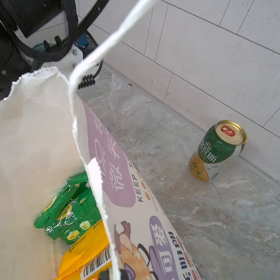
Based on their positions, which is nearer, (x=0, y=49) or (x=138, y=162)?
(x=0, y=49)

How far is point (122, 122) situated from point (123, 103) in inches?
2.61

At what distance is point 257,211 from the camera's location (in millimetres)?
425

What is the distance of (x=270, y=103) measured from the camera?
448 millimetres

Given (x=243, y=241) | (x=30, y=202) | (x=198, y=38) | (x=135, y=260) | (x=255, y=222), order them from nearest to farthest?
(x=135, y=260) → (x=30, y=202) → (x=243, y=241) → (x=255, y=222) → (x=198, y=38)

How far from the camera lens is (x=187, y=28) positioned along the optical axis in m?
0.483

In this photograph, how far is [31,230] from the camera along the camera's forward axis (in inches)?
10.49

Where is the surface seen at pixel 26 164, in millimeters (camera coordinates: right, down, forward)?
(-132, 27, 219)

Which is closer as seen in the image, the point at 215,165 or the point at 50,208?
the point at 50,208

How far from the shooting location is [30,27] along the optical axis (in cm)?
20.7

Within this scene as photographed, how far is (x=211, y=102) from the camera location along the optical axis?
52.3 centimetres

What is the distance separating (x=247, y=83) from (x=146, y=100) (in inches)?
9.32

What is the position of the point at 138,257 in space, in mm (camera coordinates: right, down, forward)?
(-1, 61, 106)

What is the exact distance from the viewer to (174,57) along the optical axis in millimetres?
530

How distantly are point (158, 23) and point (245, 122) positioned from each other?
0.291 metres

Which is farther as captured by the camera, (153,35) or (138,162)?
(153,35)

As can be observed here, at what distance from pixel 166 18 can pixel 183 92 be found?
0.162 metres

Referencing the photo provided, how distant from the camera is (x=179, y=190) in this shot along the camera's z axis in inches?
16.63

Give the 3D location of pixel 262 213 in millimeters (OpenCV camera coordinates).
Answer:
(240, 139, 425)

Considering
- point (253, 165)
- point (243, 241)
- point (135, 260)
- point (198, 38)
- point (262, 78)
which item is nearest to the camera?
point (135, 260)

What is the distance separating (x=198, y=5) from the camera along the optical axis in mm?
451

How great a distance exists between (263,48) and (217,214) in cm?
29.4

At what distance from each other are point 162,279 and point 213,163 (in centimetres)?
30.1
